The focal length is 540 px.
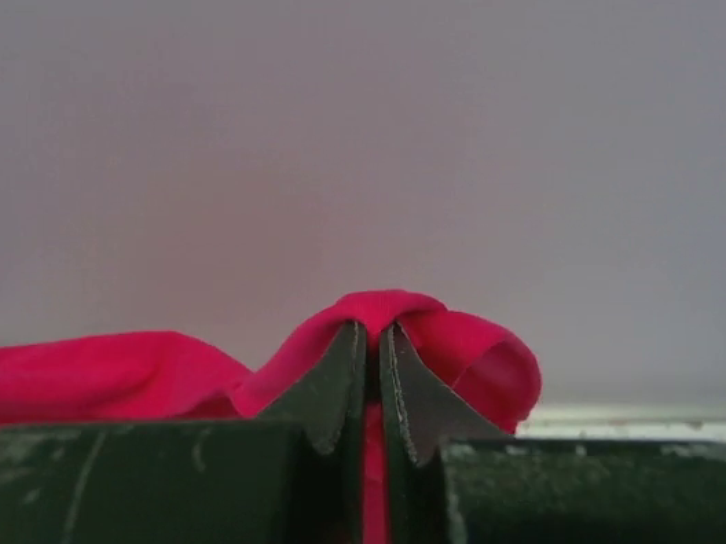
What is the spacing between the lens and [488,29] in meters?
0.373

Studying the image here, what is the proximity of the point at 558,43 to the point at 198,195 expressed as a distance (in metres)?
0.330

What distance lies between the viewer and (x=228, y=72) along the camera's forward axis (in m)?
0.415

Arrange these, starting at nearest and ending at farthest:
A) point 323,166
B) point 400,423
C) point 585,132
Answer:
point 400,423 → point 585,132 → point 323,166

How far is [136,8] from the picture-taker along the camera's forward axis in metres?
0.389

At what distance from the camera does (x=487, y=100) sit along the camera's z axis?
1.344 feet

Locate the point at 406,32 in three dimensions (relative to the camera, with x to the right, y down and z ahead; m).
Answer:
(0.031, -0.170, 0.380)

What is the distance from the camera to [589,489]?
0.102 ft

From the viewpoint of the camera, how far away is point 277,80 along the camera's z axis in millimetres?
417

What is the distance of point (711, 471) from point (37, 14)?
497 mm

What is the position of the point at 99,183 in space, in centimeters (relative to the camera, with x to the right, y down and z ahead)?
(-24.4, -8.2, 50.4)

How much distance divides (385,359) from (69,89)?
0.441 metres

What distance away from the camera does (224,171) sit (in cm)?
48.1

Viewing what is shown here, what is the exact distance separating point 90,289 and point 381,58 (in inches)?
16.72

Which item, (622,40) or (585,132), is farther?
(585,132)

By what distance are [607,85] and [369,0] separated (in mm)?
185

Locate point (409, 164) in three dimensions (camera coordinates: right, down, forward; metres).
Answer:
(0.039, -0.091, 0.457)

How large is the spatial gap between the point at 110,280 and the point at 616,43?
1.761 ft

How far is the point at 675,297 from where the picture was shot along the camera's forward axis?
0.536 meters

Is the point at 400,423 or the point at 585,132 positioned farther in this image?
the point at 585,132

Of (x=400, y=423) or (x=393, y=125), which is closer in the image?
(x=400, y=423)

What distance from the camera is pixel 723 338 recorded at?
1.885 feet

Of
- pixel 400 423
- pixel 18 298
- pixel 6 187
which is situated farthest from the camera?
pixel 18 298
